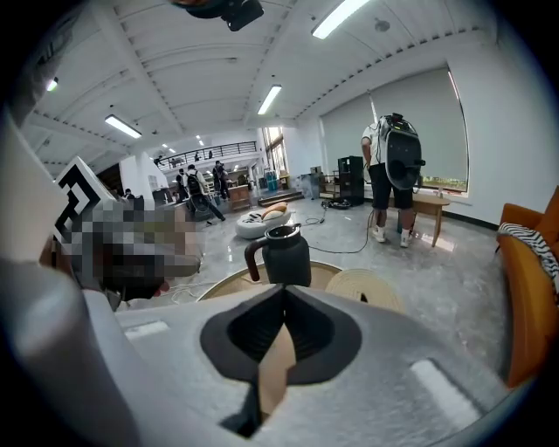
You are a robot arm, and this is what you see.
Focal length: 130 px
In this image, which is closer: the point at x=369, y=134 or the point at x=338, y=209? -> The point at x=369, y=134
Estimate depth: the point at x=395, y=262. -> 0.94 m
How far from the camera would you say the point at x=334, y=106 is? -> 2.81 m
Can you tell how far the point at x=312, y=240 is from the camera? -> 1.64 m
From where this photo was taken, how far away is the point at x=295, y=108? -> 3.39 m
If you stretched a string from the point at x=395, y=262 straight to the point at x=334, y=106, how long would it be? -> 3.98 m
